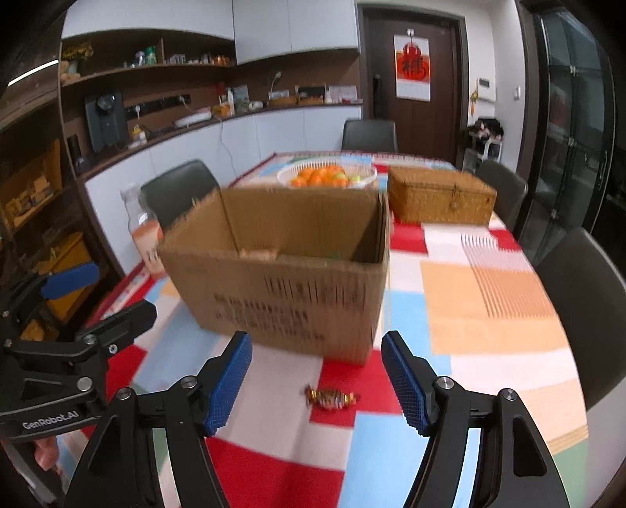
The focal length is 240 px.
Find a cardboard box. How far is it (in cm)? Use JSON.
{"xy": [316, 299], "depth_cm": 19.5}
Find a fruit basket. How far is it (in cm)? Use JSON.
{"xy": [301, 170], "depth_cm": 67.1}
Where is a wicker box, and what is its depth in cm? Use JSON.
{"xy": [422, 194], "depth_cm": 45.6}
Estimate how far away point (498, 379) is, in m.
0.214
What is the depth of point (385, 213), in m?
0.224
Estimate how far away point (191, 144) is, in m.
1.128
